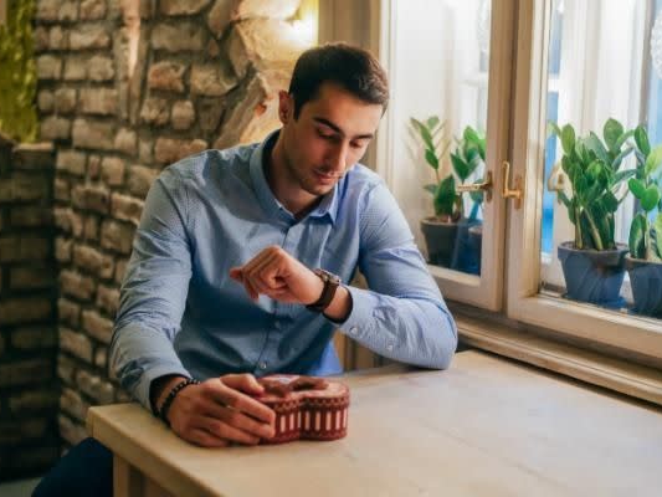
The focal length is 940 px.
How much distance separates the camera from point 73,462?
1876 millimetres

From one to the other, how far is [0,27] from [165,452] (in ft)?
8.32

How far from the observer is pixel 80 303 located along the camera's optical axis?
3445 mm

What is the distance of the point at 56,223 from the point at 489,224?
201cm

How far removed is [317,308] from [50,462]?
7.54ft

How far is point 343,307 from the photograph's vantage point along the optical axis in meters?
1.84

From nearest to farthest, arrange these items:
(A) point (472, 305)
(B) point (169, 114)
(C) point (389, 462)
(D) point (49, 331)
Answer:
(C) point (389, 462), (A) point (472, 305), (B) point (169, 114), (D) point (49, 331)

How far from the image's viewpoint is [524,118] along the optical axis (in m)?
2.03

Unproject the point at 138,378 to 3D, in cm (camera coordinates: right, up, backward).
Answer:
(-33, -22, -163)

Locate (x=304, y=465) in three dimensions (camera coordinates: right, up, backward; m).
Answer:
(-0.04, -0.33, -1.41)

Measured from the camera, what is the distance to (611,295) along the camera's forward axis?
199 cm

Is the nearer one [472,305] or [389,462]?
[389,462]

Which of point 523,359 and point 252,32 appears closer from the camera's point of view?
point 523,359

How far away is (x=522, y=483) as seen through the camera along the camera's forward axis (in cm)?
136

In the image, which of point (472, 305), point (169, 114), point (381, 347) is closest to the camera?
point (381, 347)

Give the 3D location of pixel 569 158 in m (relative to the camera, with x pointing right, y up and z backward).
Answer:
(0.51, 0.19, -2.03)

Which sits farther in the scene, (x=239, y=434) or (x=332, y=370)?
(x=332, y=370)

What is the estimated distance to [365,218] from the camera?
2105 mm

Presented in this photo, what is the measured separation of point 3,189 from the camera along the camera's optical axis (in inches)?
138

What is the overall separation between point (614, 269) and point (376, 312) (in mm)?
526

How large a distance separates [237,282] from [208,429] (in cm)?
56

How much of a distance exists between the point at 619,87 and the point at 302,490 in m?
1.15

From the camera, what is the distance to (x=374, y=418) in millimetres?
1637
